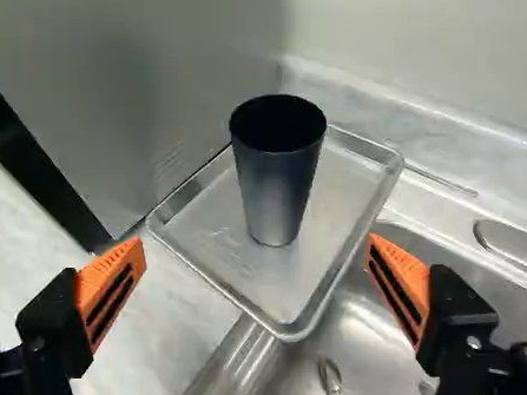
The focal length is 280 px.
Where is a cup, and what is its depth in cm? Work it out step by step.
Position in the image: (277, 179)
Edge pixels: (235, 158), (312, 179)
Size in the image = sqrt((312 - 235)**2 + (179 - 158)**2) = 80 px
Real size ~ 7.5 cm
Depth = focal length * real size / size in the image = 280 * 7.5 / 80 = 26.2 cm
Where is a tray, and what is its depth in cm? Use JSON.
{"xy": [324, 208], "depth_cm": 38.9}
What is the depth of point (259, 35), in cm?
37.4
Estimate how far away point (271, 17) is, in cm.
37.5
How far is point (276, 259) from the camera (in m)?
0.34
